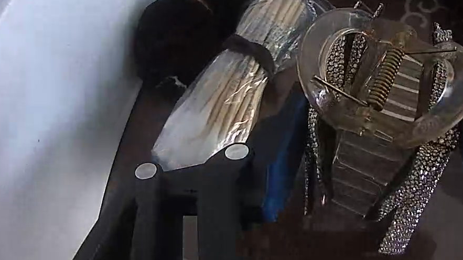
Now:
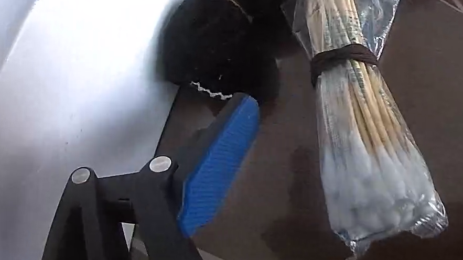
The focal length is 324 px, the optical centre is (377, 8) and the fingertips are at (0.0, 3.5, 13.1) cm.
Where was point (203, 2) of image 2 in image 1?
[179, 2]
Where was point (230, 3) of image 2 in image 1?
[203, 6]
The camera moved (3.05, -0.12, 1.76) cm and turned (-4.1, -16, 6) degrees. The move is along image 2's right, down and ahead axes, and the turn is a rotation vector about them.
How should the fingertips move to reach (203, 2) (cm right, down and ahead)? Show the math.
Match in image 1: (179, 2)
Lens distortion: noticeable, but triangulation still works here
With the camera's turn undone = (179, 2) rotated by (4.1, 16, -6) degrees = (287, -5)
Shift in x = 287 - 203 = 84 px
Pixels from centre = 287 - 377 = -90 px
Depth = (focal length * move right - pixels from centre * move ahead) / shift = (324 * 3.05 - (-90) * 1.76) / 84 = (988.2 - (-158.4)) / 84 = 1146.6 / 84 = 13.6 cm
Right of the camera ≈ -8.1 cm
Down from the camera ≈ -0.3 cm
Offset = (right, down, depth) - fingertips = (-8.1, -0.3, 13.6) - (0.0, 3.5, 13.1) = (-8.1, -3.8, 0.5) cm
Between the fingers? no
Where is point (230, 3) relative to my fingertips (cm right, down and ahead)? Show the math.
Match in image 1: (203, 6)
Lens distortion: noticeable, but triangulation still works here
With the camera's turn undone = (203, 6) rotated by (4.1, 16, -6) degrees = (306, -4)
Shift in x = 306 - 230 = 76 px
Pixels from centre = 306 - 377 = -71 px
Depth = (focal length * move right - pixels from centre * move ahead) / shift = (324 * 3.05 - (-71) * 1.76) / 76 = (988.2 - (-124.96)) / 76 = 1113.16 / 76 = 14.6 cm
Right of the camera ≈ -7.1 cm
Down from the camera ≈ -0.2 cm
Offset = (right, down, depth) - fingertips = (-7.1, -0.2, 14.6) - (0.0, 3.5, 13.1) = (-7.1, -3.7, 1.5) cm
Between the fingers? no
